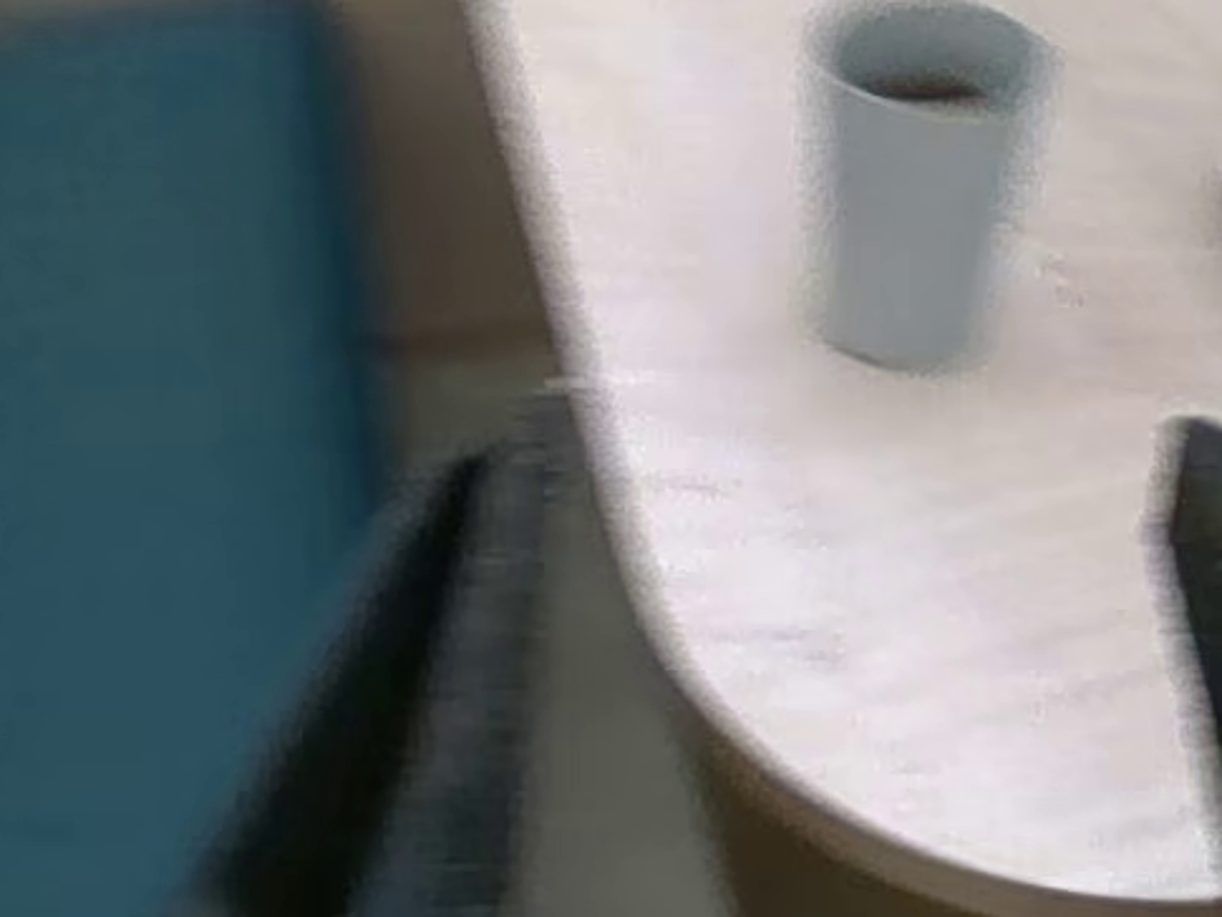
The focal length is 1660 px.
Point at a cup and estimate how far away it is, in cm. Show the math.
Location: (920, 185)
Endpoints: (821, 165), (1015, 200)
Apparent size = sqrt((1015 - 821)^2 + (200 - 165)^2) = 197 px
Real size ≈ 6.6 cm
Distance from the camera = focal length * real size / apparent size = 1660 * 6.6 / 197 = 55.6 cm
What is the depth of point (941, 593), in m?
0.529
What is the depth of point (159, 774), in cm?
83.4
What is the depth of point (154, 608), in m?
0.919
